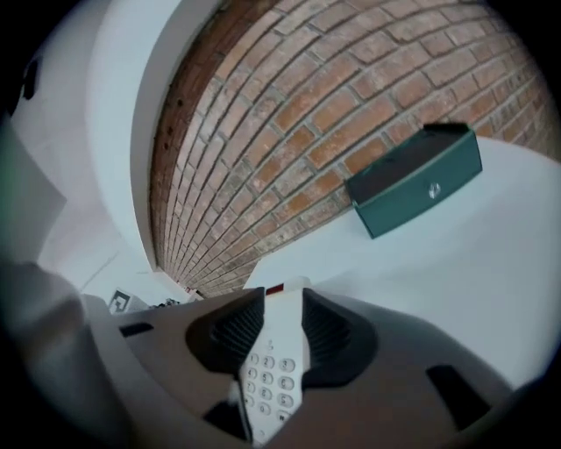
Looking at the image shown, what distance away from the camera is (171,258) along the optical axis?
1136 millimetres

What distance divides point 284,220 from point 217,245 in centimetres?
42.5

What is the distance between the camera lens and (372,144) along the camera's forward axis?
0.238 m

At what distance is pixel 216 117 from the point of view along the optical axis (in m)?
0.301

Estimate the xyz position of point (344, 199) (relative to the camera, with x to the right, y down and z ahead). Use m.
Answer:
(0.163, -0.068, 0.329)

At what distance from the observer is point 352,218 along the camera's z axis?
1.011ft

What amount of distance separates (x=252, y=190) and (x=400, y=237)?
15.19 inches

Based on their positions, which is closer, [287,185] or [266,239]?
[287,185]

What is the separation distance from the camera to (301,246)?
1.334ft

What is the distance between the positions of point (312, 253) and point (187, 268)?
128.9 centimetres

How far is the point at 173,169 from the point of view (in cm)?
46.2

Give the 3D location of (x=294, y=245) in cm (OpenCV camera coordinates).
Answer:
(4.0, 6.9, 43.9)

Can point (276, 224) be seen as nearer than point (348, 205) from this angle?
No

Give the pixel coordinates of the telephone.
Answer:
(273, 369)

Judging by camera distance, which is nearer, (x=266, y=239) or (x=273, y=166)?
(x=273, y=166)

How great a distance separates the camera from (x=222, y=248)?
2.106 feet

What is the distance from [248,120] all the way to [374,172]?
0.327 metres

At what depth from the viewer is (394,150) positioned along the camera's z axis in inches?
8.53
